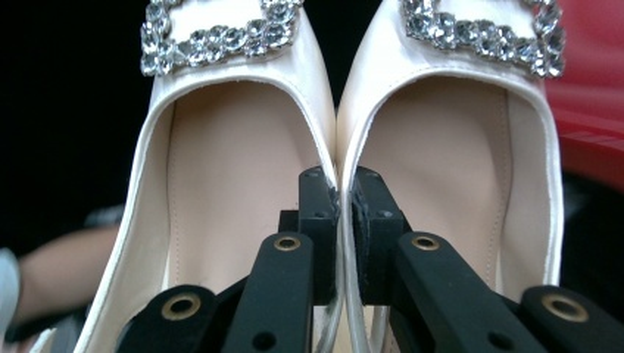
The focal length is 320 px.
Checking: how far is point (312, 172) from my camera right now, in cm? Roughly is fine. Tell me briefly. I'd estimate 11 centimetres.
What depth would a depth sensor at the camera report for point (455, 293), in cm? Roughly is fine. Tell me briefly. The depth is 6 centimetres.
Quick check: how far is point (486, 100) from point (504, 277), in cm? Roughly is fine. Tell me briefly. Somewhere around 9 centimetres.
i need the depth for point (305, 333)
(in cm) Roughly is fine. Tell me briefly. I'd estimate 5 centimetres.
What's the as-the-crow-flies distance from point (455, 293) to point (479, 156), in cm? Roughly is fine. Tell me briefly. Roughly 13 centimetres in a straight line.
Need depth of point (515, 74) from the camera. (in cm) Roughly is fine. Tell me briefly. 12 centimetres.
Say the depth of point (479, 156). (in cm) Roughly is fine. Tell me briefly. Depth: 17 centimetres.
